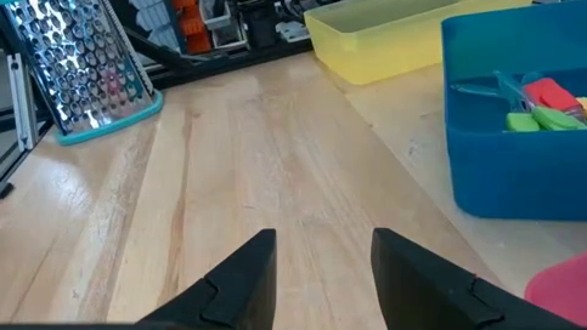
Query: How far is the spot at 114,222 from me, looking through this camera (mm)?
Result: 344 millimetres
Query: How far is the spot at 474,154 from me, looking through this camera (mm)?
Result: 233 millimetres
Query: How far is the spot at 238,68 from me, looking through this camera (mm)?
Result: 660 millimetres
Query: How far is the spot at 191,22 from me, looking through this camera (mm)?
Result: 2781 millimetres
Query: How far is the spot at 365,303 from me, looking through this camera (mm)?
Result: 221 millimetres
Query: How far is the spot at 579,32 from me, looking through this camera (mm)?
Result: 390 millimetres
